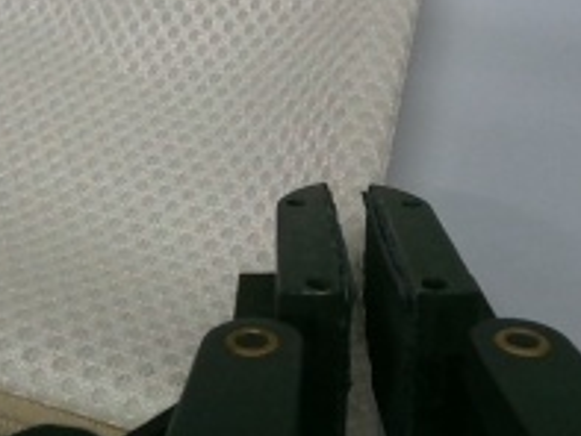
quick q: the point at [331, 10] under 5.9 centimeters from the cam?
Nope.
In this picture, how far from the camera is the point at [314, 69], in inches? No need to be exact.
About 5 inches.
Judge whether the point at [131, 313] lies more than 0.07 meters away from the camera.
Yep.
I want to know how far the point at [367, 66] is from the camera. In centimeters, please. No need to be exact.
About 12 centimeters.
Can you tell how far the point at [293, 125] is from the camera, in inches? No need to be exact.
About 5 inches.
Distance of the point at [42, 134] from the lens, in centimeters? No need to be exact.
About 13 centimeters.
